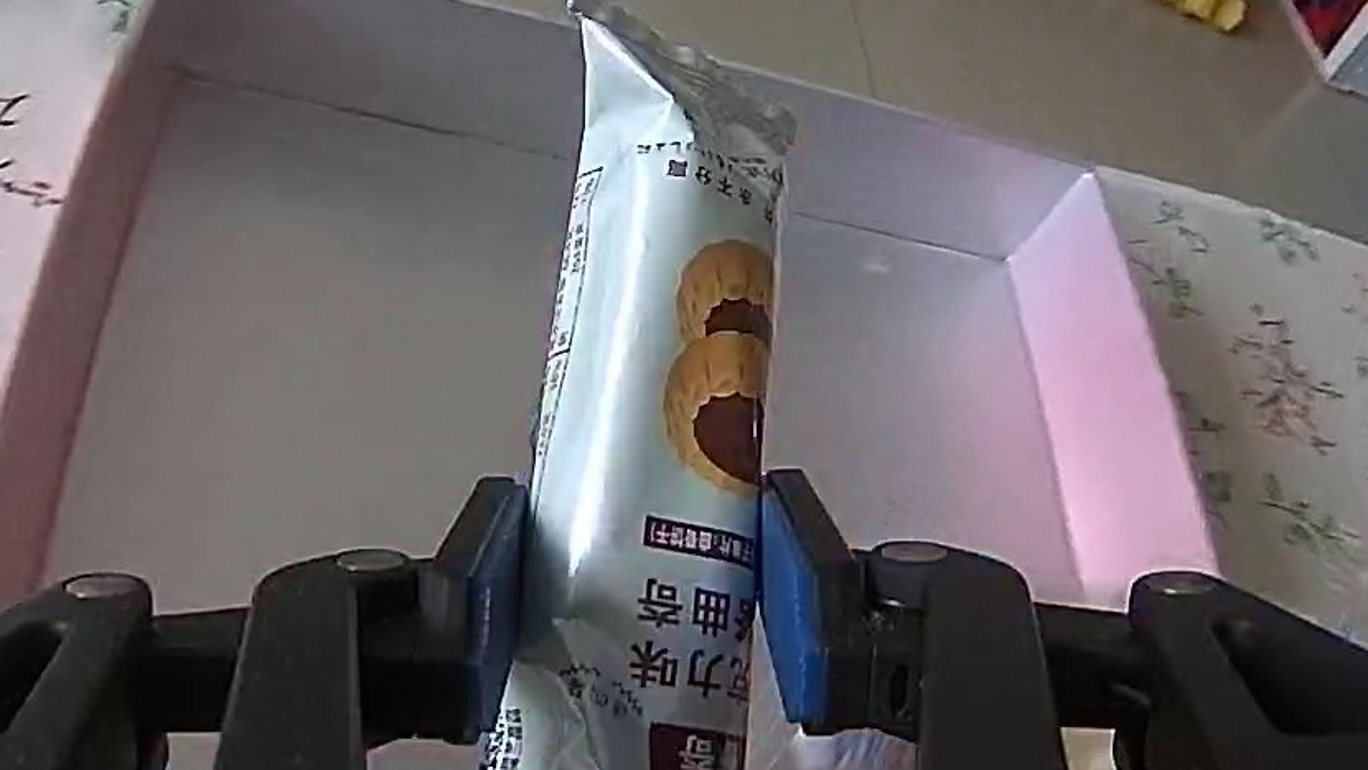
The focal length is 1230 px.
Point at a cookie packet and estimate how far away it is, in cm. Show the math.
Location: (666, 353)
Edges: (536, 413), (760, 440)
Size in the image = √((760 − 536)² + (440 − 413)²) = 226 px
Actual size ≈ 2.7 cm
Depth = focal length × actual size / size in the image = 1230 × 2.7 / 226 = 14.7 cm
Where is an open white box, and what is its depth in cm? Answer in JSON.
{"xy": [254, 254], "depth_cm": 26.7}
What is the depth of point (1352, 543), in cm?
33.0
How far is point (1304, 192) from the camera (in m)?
1.076
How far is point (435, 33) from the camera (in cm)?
28.3
